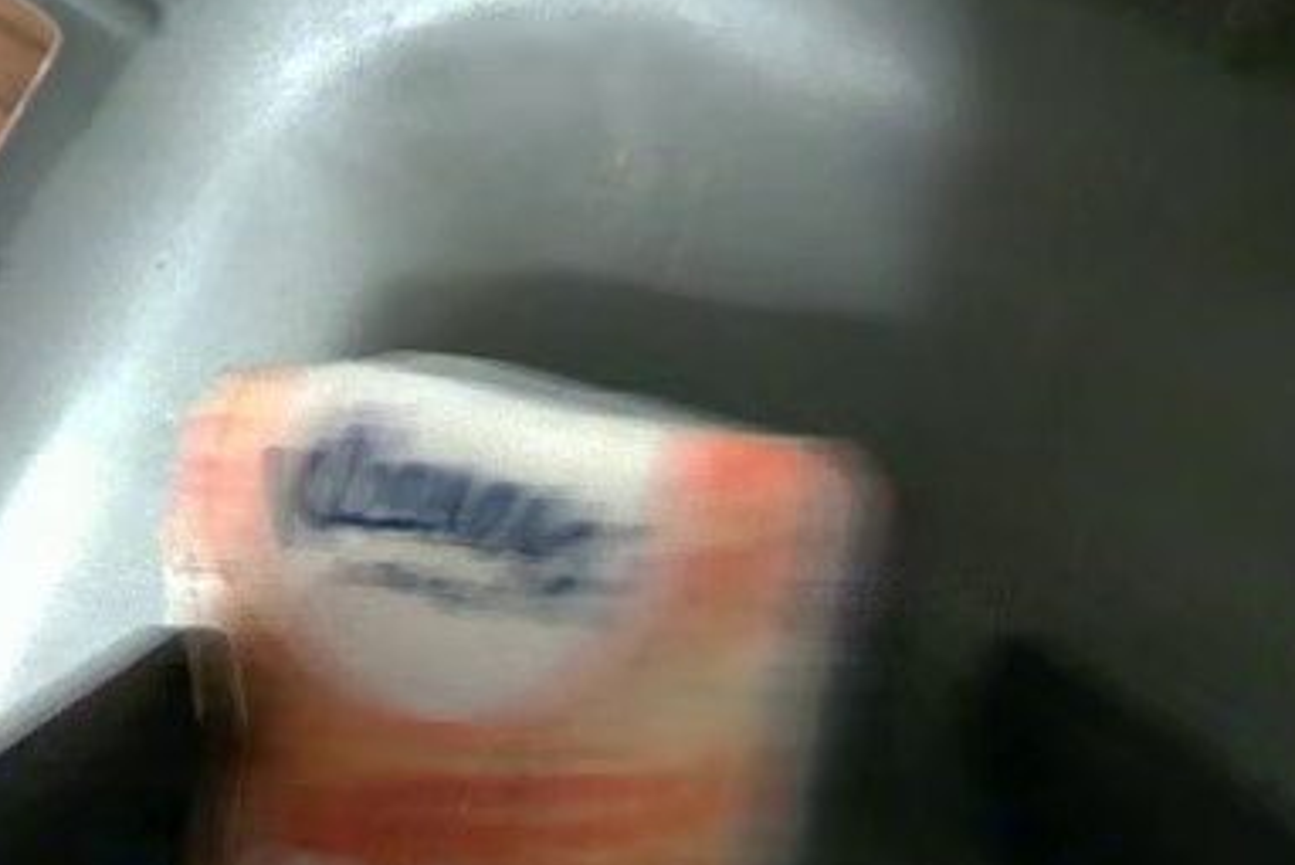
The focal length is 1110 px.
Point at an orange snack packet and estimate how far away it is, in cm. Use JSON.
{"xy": [506, 571], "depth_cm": 7.9}
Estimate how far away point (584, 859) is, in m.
0.073
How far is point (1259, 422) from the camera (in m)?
0.096
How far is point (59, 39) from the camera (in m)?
0.102
